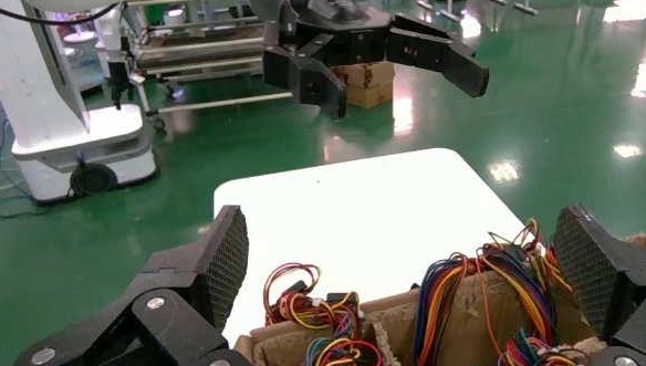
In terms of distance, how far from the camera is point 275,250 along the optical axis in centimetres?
84.2

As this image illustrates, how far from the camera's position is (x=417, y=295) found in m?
0.38

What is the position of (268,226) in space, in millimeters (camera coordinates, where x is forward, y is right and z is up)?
(903, -98, -80)

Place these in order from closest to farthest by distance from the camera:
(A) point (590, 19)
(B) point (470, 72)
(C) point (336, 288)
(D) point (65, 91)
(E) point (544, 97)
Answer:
1. (B) point (470, 72)
2. (C) point (336, 288)
3. (D) point (65, 91)
4. (E) point (544, 97)
5. (A) point (590, 19)

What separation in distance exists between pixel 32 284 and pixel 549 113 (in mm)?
2495

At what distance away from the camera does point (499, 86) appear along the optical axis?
9.534 ft

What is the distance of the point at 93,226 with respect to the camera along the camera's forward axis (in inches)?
78.78

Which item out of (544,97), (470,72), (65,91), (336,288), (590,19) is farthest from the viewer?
(590,19)

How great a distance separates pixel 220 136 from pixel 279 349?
2388 mm

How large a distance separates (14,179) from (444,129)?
2099 mm

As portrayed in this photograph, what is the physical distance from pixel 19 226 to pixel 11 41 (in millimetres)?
740

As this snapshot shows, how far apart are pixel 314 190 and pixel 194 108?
2.19 metres

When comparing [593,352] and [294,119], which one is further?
[294,119]

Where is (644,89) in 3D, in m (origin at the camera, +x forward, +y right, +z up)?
(2.707, 1.918, 0.564)

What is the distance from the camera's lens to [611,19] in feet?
12.82

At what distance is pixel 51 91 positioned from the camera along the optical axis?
6.076 ft

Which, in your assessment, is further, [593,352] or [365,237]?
[365,237]

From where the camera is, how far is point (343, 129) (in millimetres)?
2640

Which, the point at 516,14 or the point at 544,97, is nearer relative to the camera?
the point at 544,97

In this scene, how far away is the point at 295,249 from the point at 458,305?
1.567ft

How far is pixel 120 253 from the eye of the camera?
1843 mm

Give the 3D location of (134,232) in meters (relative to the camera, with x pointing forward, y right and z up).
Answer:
(1.946, -0.728, -0.195)

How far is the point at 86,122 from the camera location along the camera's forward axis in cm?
204.0
